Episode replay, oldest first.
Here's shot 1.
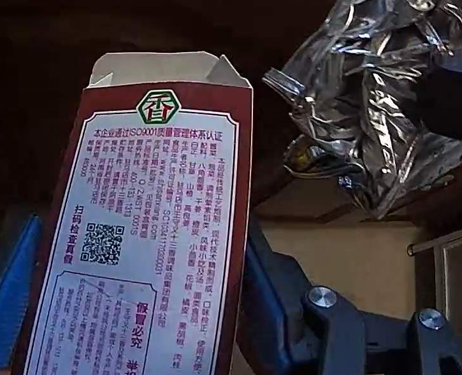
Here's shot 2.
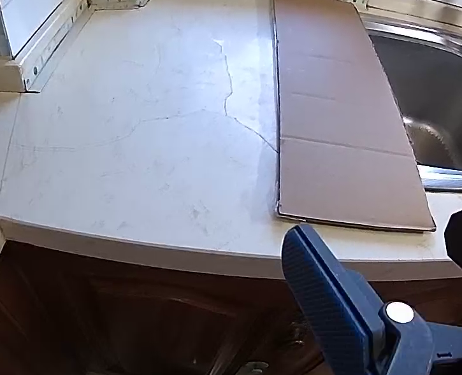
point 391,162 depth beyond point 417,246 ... 2.4 in
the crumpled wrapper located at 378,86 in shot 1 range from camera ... 4.1 in
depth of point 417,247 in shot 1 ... 42.3 in
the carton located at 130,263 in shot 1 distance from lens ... 4.0 in
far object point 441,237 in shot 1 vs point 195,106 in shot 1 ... point 441,237 in shot 1
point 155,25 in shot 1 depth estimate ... 9.5 in
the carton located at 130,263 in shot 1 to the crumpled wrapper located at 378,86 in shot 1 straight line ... 3.3 in
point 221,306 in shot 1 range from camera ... 3.9 in
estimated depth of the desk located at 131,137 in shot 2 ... 15.6 in
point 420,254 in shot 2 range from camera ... 13.4 in
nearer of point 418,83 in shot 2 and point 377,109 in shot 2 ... point 377,109 in shot 2
